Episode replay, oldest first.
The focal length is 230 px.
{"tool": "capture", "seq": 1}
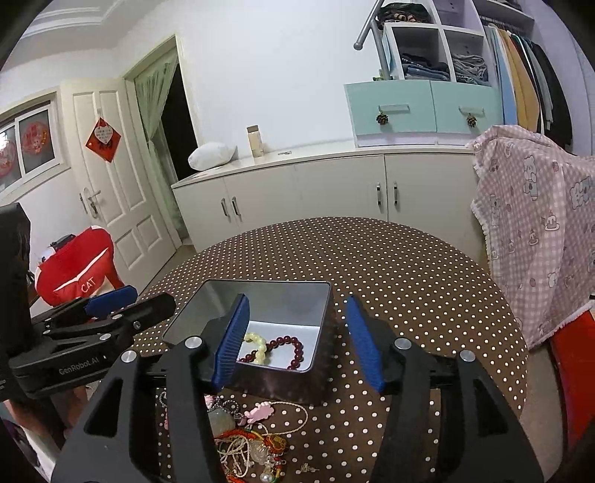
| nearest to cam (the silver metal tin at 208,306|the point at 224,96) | the silver metal tin at 208,306 |
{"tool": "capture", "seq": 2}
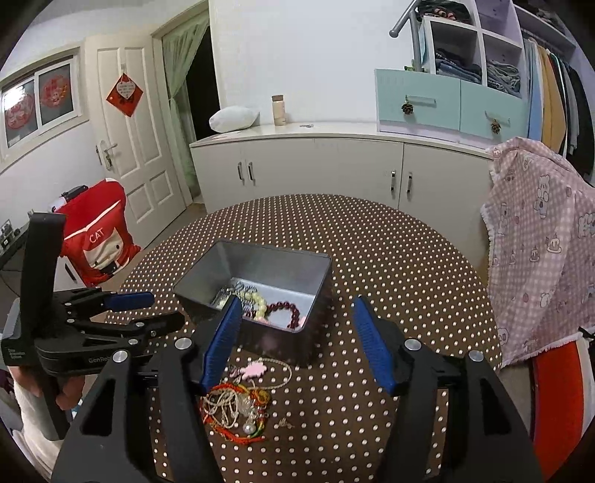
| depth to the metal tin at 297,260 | 24.2 cm |
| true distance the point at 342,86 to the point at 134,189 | 174.2 cm |
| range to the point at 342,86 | 108.5 cm |
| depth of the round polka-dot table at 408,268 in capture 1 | 29.0 cm |
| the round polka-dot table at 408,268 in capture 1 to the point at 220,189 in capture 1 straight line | 101.6 cm |
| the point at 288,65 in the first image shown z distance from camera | 106.6 cm |
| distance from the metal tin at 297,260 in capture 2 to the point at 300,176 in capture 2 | 85.7 cm |
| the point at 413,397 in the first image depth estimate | 4.7 cm |
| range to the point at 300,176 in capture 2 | 103.6 cm |
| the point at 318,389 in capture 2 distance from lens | 17.6 cm |
